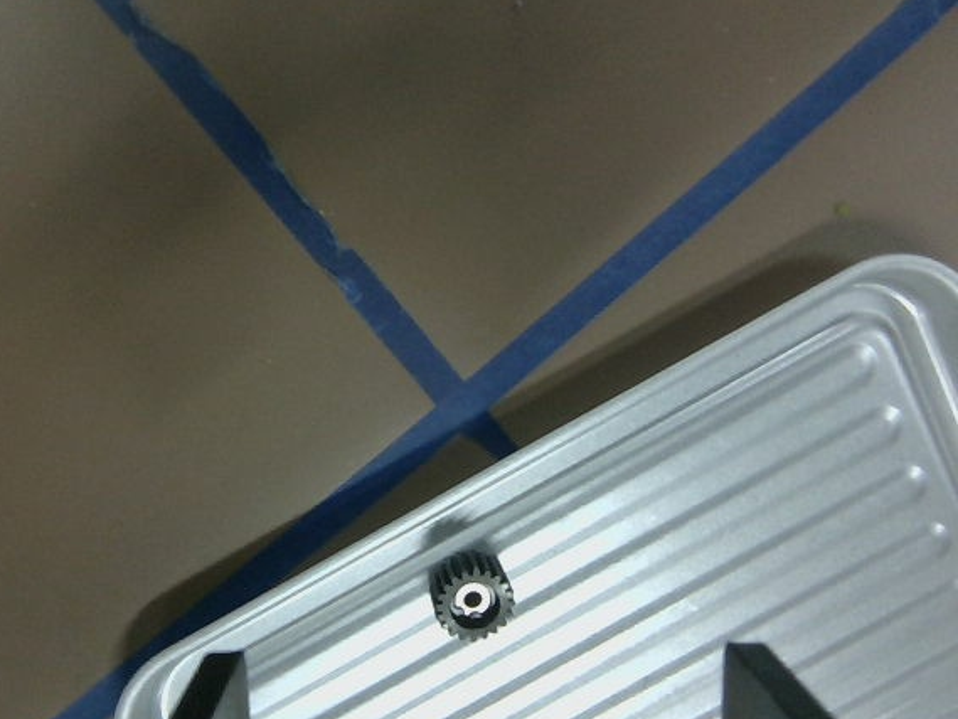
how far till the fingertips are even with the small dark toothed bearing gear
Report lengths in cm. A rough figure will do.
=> 5
